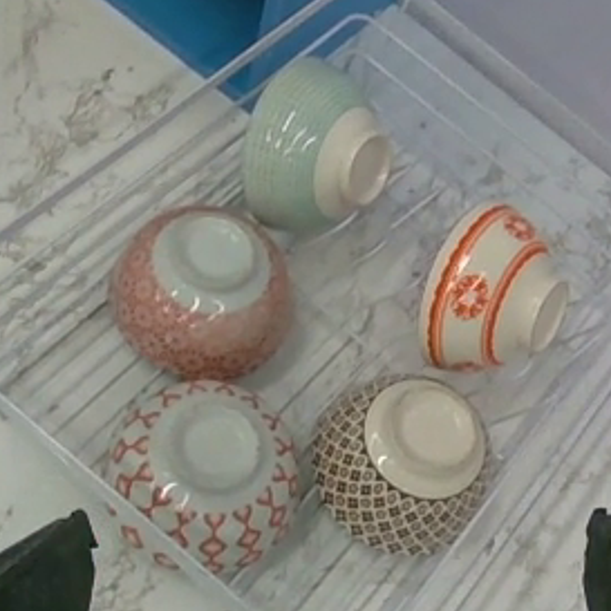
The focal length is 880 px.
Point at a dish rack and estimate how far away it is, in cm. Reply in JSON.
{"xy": [16, 312], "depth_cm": 55.3}
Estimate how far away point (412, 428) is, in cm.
49.9
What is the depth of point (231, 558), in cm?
48.2
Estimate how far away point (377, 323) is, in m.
0.62
